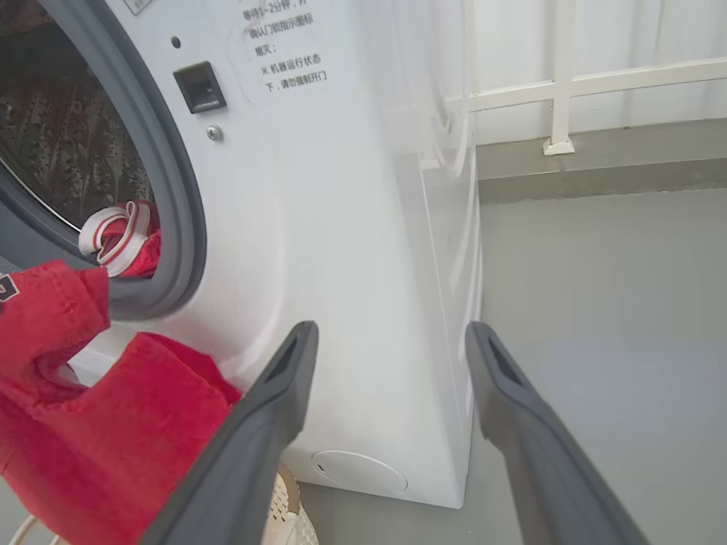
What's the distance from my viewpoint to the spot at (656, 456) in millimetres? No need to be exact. 387
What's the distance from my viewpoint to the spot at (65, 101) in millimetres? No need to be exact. 462
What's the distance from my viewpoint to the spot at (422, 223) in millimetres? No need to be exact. 215
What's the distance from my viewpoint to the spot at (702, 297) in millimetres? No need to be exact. 543
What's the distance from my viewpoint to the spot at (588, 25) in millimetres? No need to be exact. 752
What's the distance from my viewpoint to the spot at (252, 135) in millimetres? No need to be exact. 190
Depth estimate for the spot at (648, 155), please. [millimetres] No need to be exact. 783
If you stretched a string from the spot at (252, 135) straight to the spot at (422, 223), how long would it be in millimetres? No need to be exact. 103
